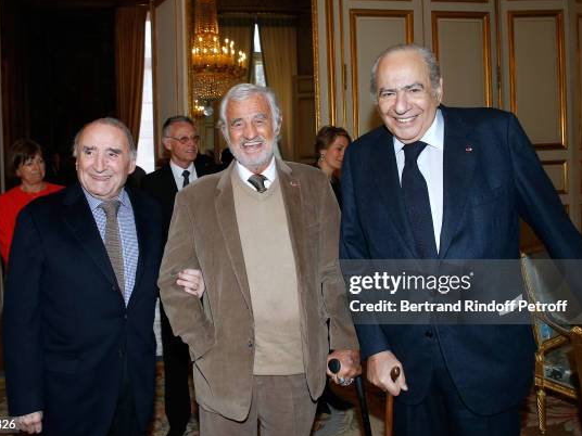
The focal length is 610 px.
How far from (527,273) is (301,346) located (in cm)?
177

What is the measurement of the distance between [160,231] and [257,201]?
417 mm

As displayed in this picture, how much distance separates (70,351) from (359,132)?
4518mm

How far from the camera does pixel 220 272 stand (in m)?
1.93

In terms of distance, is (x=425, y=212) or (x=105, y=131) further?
(x=105, y=131)

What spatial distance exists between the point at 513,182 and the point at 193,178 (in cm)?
231

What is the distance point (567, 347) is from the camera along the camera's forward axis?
3532 mm

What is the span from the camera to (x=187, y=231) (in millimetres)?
2004

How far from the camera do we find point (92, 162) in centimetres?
202

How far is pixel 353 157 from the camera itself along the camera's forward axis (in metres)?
1.90

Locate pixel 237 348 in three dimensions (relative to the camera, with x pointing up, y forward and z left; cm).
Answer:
(-41, 191, 17)

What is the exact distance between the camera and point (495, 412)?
1.65 m

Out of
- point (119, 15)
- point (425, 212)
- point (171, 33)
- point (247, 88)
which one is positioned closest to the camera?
point (425, 212)

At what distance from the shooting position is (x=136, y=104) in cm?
1032

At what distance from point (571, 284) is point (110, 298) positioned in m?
1.38

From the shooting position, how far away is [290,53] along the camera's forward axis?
10.8 meters

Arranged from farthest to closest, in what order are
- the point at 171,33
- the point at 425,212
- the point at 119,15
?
the point at 119,15
the point at 171,33
the point at 425,212

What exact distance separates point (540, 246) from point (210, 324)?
2786 millimetres

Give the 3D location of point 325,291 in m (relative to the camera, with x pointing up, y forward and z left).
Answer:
(-0.25, 2.03, -0.11)

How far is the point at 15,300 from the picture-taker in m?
1.91

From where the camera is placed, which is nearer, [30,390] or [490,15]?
[30,390]

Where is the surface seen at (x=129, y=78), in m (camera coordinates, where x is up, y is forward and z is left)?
(2.39, 10.33, 2.76)

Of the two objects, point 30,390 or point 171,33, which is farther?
point 171,33
